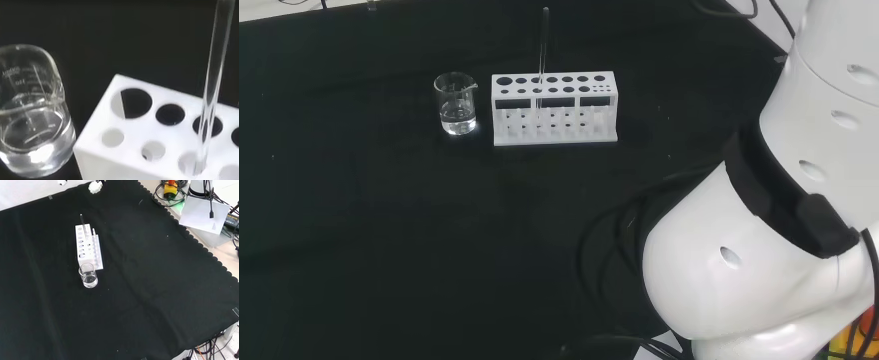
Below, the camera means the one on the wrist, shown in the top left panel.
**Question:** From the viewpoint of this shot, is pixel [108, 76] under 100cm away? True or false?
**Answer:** True

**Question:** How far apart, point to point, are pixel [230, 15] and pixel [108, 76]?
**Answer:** About 29.7cm

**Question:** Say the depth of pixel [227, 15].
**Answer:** About 23.0cm

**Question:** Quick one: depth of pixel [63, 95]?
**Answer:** About 40.0cm

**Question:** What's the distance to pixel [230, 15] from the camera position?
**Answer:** About 23.2cm

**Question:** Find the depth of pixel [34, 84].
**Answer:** About 45.9cm

